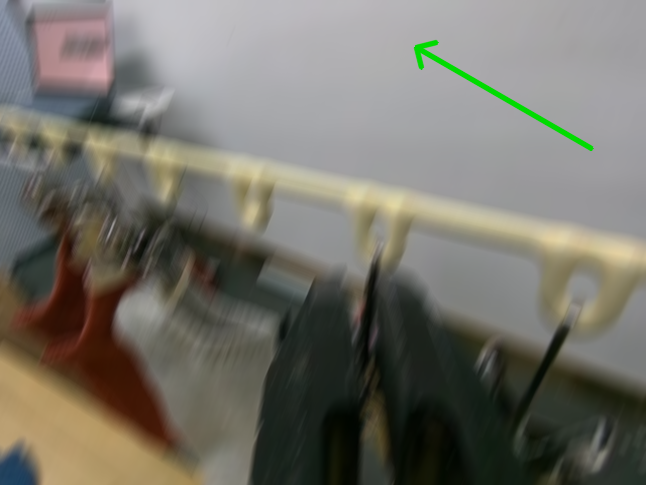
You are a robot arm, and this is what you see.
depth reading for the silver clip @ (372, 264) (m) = 0.100
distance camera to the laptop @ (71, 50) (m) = 1.053
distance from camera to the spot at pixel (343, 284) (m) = 0.088
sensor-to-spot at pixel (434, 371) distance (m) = 0.064
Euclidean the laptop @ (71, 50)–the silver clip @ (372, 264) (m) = 1.281
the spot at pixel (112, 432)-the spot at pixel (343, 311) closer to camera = spot at pixel (343, 311)
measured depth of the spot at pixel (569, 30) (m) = 0.609
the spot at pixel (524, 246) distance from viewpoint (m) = 0.085
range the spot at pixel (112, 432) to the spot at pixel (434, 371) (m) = 0.356
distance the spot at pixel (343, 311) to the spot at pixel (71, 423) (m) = 0.370
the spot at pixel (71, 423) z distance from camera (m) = 0.339
